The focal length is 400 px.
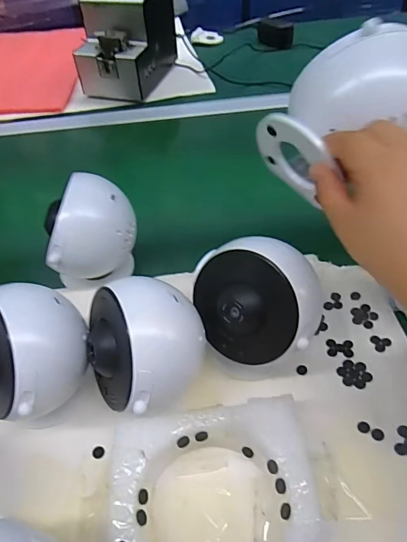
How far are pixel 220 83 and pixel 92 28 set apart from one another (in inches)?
9.73

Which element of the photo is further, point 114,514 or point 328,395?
point 328,395

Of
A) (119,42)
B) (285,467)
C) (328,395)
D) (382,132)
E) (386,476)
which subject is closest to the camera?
(382,132)

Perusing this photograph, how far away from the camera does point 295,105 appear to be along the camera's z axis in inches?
12.67

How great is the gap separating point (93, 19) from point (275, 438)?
723mm

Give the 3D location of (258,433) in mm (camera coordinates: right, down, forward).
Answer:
(42, 127, 308)

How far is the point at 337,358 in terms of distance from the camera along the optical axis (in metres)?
0.389

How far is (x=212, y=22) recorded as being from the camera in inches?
41.04

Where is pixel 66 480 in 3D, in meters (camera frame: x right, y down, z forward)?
(-0.113, 0.173, 0.316)

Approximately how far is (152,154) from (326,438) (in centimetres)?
100.5

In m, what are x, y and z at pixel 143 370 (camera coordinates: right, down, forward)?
(-0.042, 0.070, 0.270)

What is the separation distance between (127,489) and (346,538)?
164mm

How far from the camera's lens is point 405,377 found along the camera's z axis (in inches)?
14.72

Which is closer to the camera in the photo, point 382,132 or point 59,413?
point 382,132

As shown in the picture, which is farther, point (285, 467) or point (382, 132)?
point (285, 467)

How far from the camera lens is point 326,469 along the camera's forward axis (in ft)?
1.049

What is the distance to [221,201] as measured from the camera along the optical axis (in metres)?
1.245

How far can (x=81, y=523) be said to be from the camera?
0.297m

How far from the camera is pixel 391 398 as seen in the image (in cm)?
36.1

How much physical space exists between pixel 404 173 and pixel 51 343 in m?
0.256

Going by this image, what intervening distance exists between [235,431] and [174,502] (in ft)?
0.239

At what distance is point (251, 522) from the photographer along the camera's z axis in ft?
0.975

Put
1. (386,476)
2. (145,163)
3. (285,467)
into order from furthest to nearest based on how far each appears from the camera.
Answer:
(145,163)
(386,476)
(285,467)
